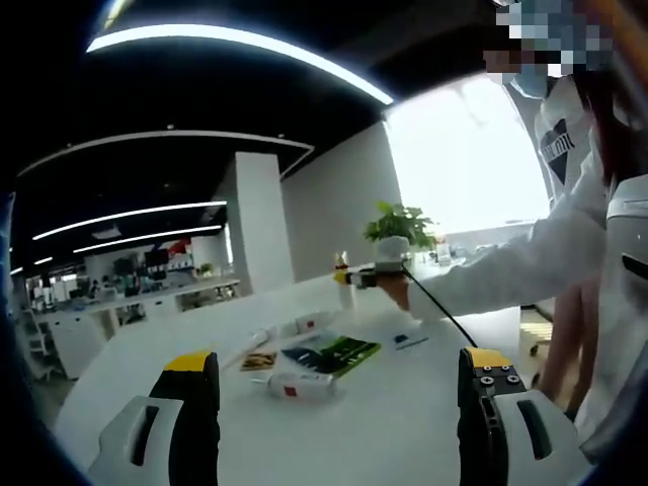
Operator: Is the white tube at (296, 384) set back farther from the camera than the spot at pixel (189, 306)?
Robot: no
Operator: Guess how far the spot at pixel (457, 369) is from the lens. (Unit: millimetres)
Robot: around 218 mm
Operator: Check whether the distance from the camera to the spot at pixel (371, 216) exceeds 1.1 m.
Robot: yes
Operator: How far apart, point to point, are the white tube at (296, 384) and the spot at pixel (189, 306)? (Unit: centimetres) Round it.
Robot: around 365 cm
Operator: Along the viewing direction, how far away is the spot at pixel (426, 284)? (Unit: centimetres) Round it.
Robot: around 37 cm
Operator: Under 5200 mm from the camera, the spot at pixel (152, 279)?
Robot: yes
